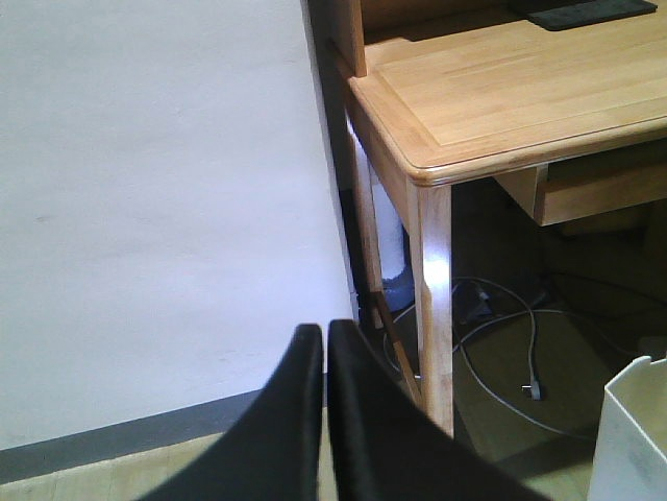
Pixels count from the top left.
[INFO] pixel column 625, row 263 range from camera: 1448mm
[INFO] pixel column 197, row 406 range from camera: 1095mm
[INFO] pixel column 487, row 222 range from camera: 1674mm
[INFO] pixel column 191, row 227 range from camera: 861mm
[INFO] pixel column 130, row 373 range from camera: 1010mm
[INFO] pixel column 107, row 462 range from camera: 1117mm
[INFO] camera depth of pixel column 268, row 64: 739mm
